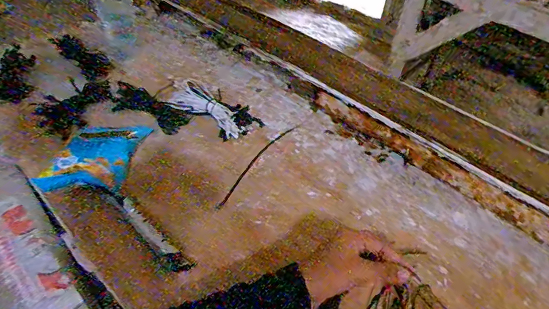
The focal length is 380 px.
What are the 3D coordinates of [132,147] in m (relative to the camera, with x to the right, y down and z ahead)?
(-0.216, -0.010, 0.575)

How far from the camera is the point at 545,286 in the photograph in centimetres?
47.6

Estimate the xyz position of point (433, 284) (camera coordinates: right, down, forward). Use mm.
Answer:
(197, 161, 468)

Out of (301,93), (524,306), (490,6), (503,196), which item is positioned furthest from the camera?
(490,6)

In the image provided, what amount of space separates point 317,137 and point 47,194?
40.8cm

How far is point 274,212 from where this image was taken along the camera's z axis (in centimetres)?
51.7

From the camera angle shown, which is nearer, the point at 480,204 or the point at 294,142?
the point at 480,204

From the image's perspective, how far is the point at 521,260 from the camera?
49.9 cm

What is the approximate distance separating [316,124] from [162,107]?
0.267 meters

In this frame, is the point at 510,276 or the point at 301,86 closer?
the point at 510,276

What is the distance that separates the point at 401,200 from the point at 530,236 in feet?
0.570

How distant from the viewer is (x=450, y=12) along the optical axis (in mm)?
1356

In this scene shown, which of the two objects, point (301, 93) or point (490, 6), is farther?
point (490, 6)

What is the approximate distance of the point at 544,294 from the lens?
1.539 feet

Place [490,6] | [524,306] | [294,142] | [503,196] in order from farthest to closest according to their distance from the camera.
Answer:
1. [490,6]
2. [294,142]
3. [503,196]
4. [524,306]

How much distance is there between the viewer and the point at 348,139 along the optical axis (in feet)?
2.125

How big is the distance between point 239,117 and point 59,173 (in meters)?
0.272

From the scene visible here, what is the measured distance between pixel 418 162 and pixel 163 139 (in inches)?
16.00

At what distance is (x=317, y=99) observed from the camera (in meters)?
0.698

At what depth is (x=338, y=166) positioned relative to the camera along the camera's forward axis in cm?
59.8

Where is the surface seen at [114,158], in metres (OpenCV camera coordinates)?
(-0.229, 0.005, 0.541)

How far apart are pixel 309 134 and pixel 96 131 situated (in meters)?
0.335

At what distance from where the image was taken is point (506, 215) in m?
0.532
